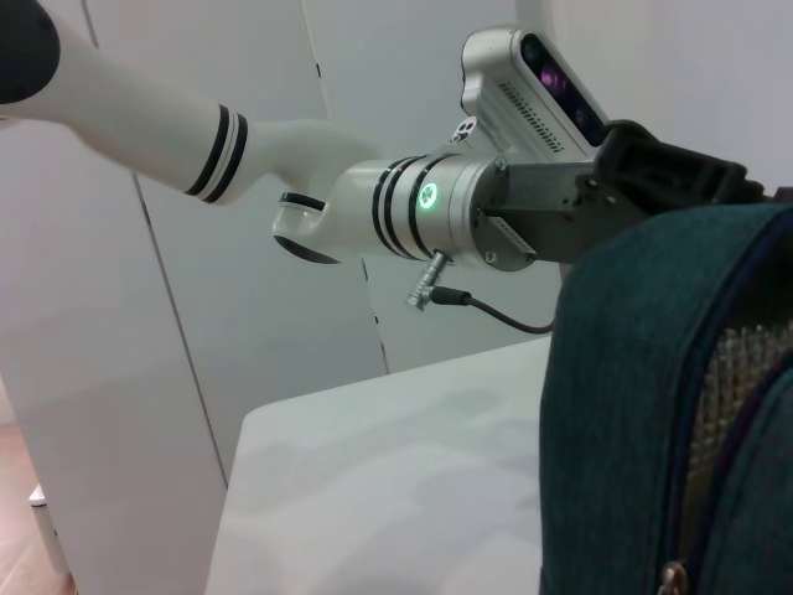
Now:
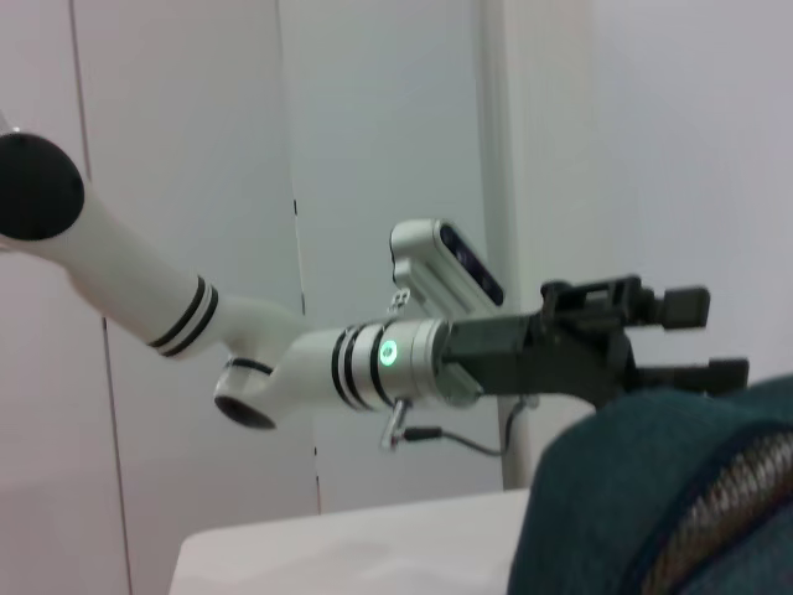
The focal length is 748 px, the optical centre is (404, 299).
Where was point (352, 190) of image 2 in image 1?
[378, 38]
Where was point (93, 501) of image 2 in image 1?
[170, 387]
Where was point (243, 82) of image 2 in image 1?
out of view
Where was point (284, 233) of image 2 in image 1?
[313, 97]
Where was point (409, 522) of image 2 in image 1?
[470, 375]
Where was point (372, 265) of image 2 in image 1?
[410, 119]
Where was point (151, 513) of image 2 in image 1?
[228, 392]
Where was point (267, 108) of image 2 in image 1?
out of view
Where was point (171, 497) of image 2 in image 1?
[244, 376]
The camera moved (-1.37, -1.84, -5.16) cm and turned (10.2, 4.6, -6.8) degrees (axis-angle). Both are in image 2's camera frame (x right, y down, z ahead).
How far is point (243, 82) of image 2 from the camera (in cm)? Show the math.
Match in image 1: out of view, so can't triangulate
Depth by eye ≈ 151.5 cm
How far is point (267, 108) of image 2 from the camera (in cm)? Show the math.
Match in image 1: out of view, so can't triangulate
Depth by eye ≈ 152.0 cm
